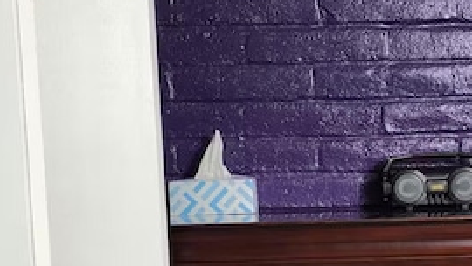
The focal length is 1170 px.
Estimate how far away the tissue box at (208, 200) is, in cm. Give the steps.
Edges: (168, 202), (258, 198)
Real span ≈ 22.4 cm
Span in the image = √((258 - 168)² + (202 - 198)²) = 90 px
Distance = focal length × real span / span in the image = 1170 × 22.4 / 90 = 291.2 cm
